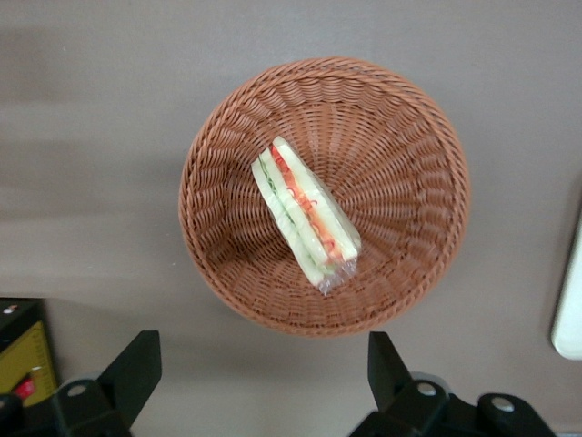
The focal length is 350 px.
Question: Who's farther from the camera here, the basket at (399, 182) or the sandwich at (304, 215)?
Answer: basket

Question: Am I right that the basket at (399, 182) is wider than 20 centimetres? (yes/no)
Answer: yes

